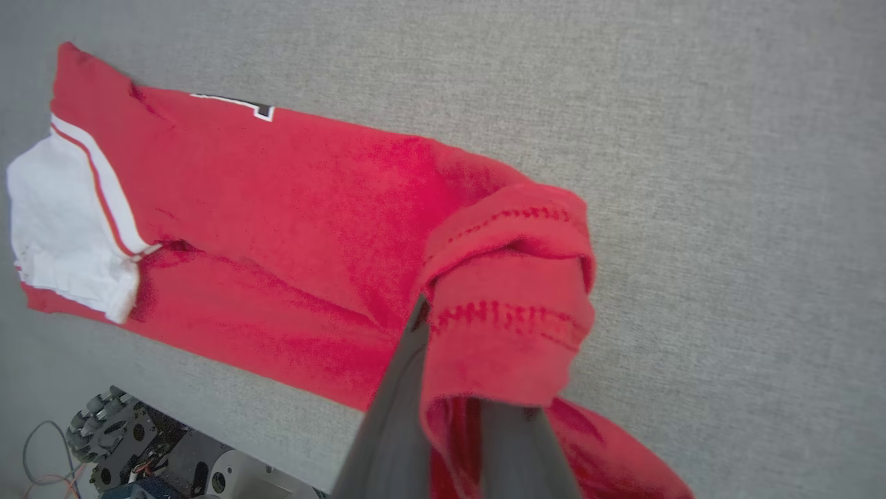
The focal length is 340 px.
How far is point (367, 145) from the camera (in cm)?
17.4
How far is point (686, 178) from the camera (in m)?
0.144
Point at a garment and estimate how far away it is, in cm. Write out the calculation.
Position in the image: (244, 227)
Edges: (322, 395), (431, 140)
Apparent size = √((431 − 322)² + (395 − 140)²) = 277 px
Real size ≈ 14.4 cm
Distance from the camera = focal length × real size ÷ apparent size = 340 × 14.4 ÷ 277 = 17.7 cm
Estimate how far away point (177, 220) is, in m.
0.196
